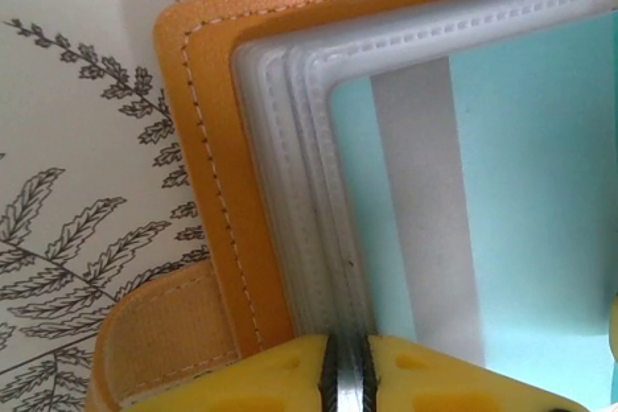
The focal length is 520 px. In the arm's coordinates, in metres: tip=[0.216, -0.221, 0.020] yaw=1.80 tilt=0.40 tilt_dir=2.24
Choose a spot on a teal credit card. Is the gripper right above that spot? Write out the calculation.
Teal credit card: at (490, 156)
Spot straight below the gripper: (348, 358)
Gap right in the image ≈ 0.024 m
Gap up in the image ≈ 0.037 m
Image right, in the arm's axes = (cos(yaw), sin(yaw)) = (cos(1.80), sin(1.80)) = (-0.227, 0.974)
Image up, in the arm's axes = (-sin(yaw), cos(yaw)) = (-0.974, -0.227)
Move = gap right × image right + gap up × image up = 0.024 × (-0.227, 0.974) + 0.037 × (-0.974, -0.227) = (-0.041, 0.015) m
Target = tip + move = (0.216, -0.221) + (-0.041, 0.015) = (0.175, -0.206) m
Length of the move = √((-0.041)² + 0.015²) = 0.044 m
Lined up (within 0.02 m)? 0.044 ≥ 0.02, so no
